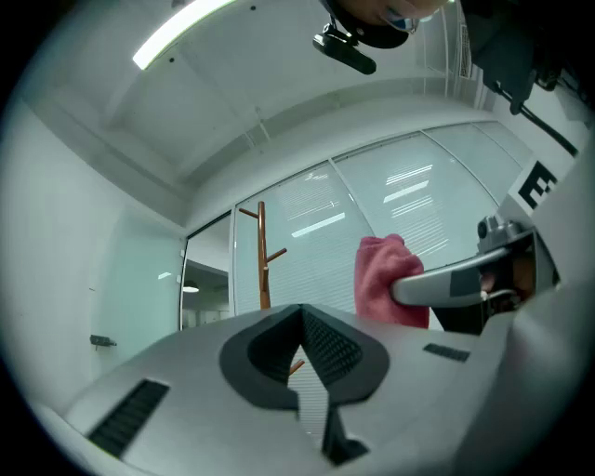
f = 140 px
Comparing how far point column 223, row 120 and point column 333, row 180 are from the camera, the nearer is point column 333, row 180.
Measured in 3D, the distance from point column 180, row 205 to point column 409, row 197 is 2.41 meters.
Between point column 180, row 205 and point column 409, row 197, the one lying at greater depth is point column 180, row 205.
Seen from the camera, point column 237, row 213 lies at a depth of 1.22 meters.
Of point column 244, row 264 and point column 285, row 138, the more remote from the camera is point column 285, row 138.
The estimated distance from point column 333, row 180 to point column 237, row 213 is 0.87 meters.
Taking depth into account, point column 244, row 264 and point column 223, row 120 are 1.67 meters apart.
